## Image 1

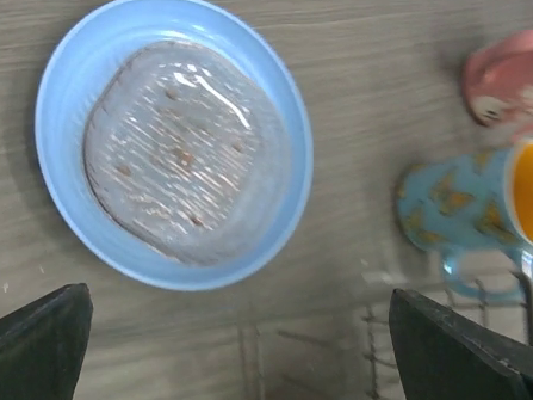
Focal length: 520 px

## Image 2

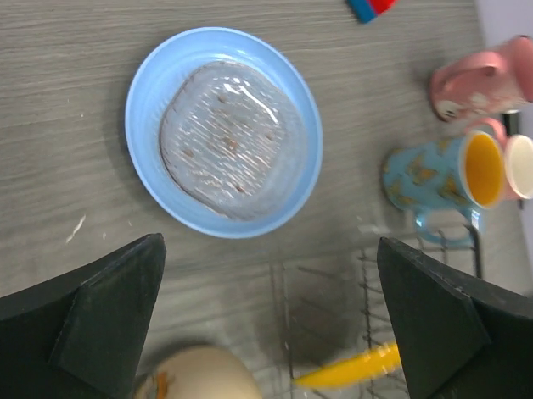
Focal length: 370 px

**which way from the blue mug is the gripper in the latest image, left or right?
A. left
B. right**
A. left

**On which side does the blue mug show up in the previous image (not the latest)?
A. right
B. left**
A. right

